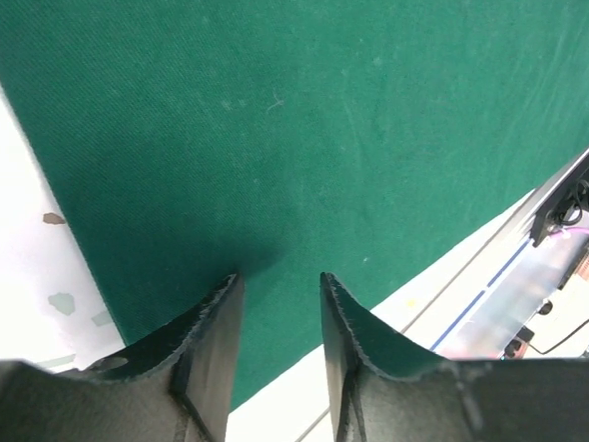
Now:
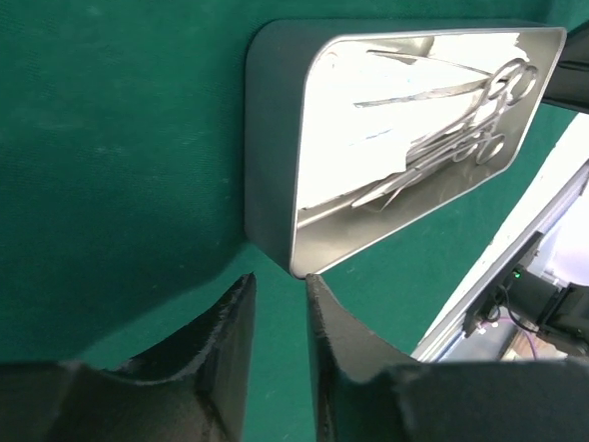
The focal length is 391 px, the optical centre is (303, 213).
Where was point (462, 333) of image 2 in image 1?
[530, 241]
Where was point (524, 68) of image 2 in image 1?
out of view
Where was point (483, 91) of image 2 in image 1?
out of view
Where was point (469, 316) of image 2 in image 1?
[540, 219]
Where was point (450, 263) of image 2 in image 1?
[527, 126]
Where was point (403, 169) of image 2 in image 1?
out of view
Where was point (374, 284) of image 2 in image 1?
[430, 126]
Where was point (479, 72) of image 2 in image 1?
out of view
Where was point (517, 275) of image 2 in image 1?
out of view
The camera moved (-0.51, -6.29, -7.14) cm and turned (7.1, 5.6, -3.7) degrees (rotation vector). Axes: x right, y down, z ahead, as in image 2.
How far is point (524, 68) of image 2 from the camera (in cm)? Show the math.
Same point in image 1: out of view, so can't triangulate
Estimated depth ≈ 21.6 cm
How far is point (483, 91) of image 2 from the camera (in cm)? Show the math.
Same point in image 1: out of view, so can't triangulate
Estimated depth ≈ 20.1 cm
